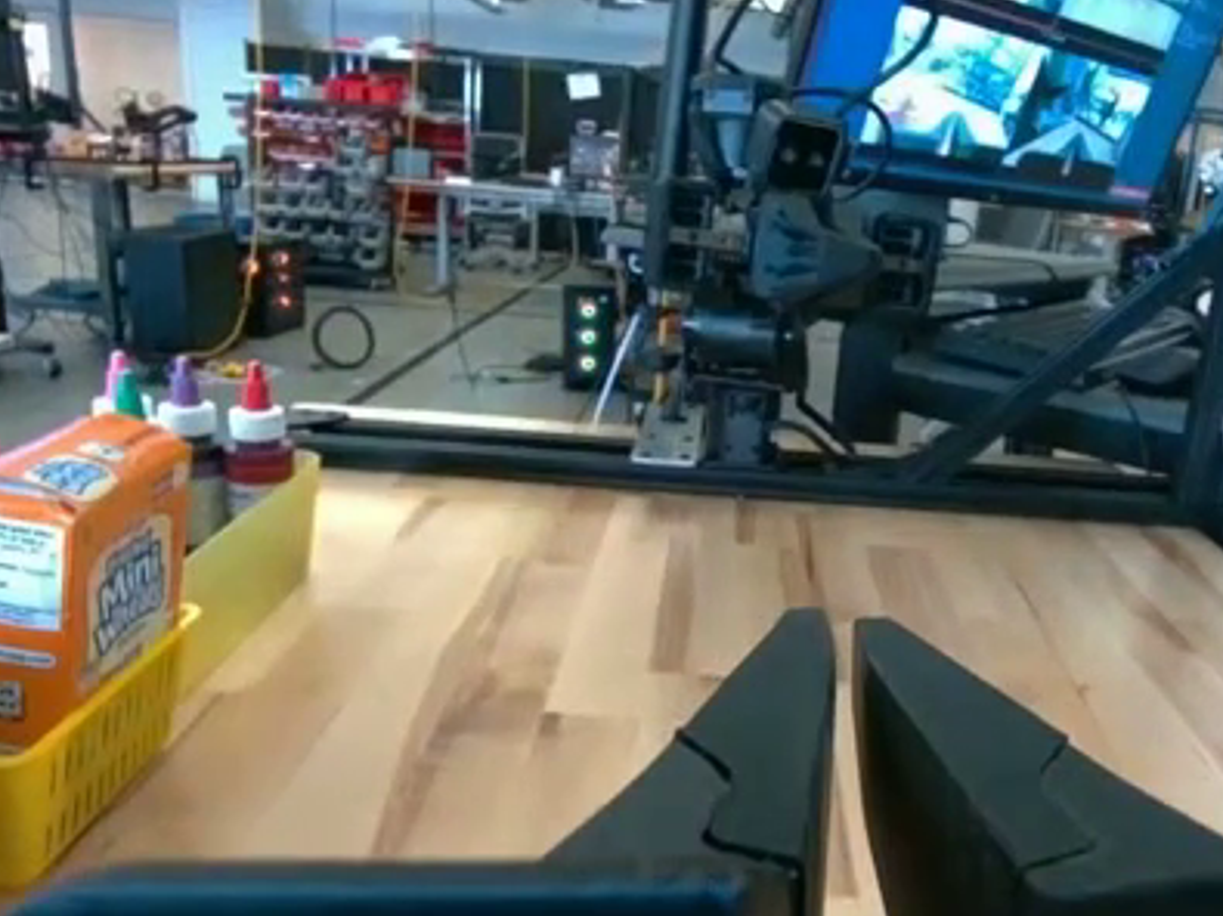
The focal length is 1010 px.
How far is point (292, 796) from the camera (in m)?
0.321
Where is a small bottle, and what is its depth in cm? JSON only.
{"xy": [258, 425], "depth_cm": 44.1}
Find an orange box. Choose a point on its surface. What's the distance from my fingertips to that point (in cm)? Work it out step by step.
Where the fingertips would meet: pixel (845, 655), depth ≈ 11.0 cm
Orange box: pixel (57, 521), depth ≈ 27.0 cm
Ahead = object depth − fingertip depth = 27.0 − 11.0 = 16.0 cm
Right of the fingertips ≈ -19.9 cm
Down from the fingertips ≈ -0.8 cm
Straight-line distance = √(ahead² + right² + down²) = √(16.0² + (-19.9)² + (-0.8)²) = 25.5 cm
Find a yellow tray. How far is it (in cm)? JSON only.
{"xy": [17, 806], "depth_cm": 27.2}
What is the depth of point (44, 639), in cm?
27.5
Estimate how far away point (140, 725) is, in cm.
31.9
